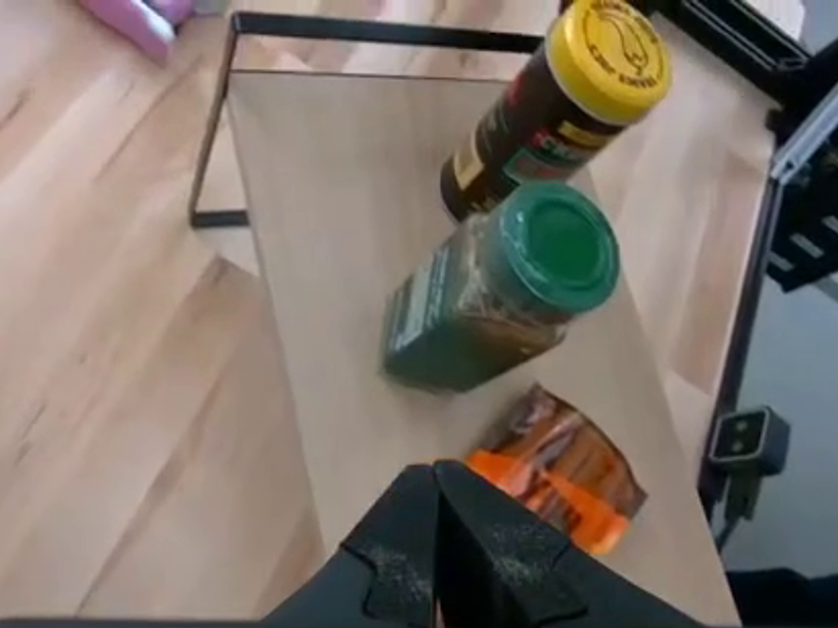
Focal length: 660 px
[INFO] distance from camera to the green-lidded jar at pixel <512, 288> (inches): 8.9
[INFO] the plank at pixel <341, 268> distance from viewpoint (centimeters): 29.9
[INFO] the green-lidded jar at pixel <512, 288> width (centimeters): 5.6
